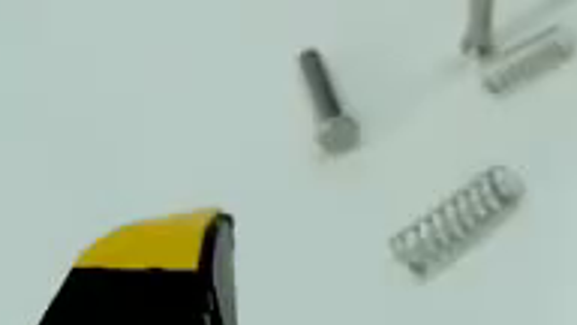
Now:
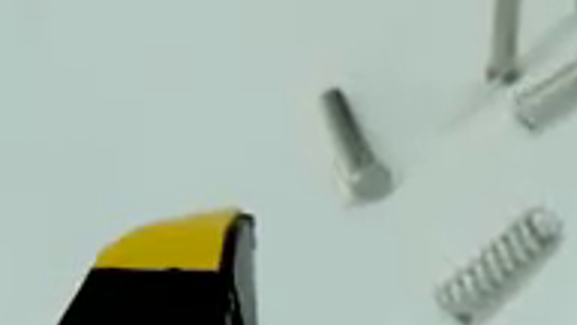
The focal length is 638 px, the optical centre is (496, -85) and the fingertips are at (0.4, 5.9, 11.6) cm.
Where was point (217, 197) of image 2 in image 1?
[199, 195]
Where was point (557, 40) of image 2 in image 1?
[535, 19]
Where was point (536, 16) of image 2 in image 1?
out of view
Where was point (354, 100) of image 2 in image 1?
[329, 61]
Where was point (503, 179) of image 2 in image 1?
[468, 139]
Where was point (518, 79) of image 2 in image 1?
[492, 52]
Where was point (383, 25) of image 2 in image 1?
[362, 3]
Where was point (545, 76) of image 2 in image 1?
[514, 45]
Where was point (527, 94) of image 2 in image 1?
[495, 61]
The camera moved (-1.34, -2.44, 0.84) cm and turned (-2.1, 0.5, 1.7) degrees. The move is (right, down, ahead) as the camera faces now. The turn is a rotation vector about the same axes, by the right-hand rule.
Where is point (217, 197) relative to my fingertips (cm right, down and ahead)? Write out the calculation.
Same point in image 1: (199, 195)
Lens distortion: too large to triangulate
Depth by eye: about 22.0 cm
Right of the camera: about -11.1 cm
Down from the camera: about 11.2 cm
From the fingertips = (right, down, depth) - fingertips = (-11.1, 11.2, 22.0) - (0.4, 5.9, 11.6) = (-11.5, 5.3, 10.4) cm
Between the fingers? no
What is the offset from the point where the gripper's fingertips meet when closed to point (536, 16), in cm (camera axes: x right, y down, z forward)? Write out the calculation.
Same point in image 1: out of view, so can't triangulate
Depth by eye: about 34.8 cm
Right of the camera = (x - centre x) * depth / focal length = (536 - 496) * 34.8 / 638 = 2.2 cm
Down from the camera = (y - centre y) * depth / focal length = (16 - (-85)) * 34.8 / 638 = 5.5 cm
From the fingertips = (right, down, depth) - fingertips = (2.2, 5.5, 34.8) - (0.4, 5.9, 11.6) = (1.8, -0.4, 23.2) cm
Between the fingers? no
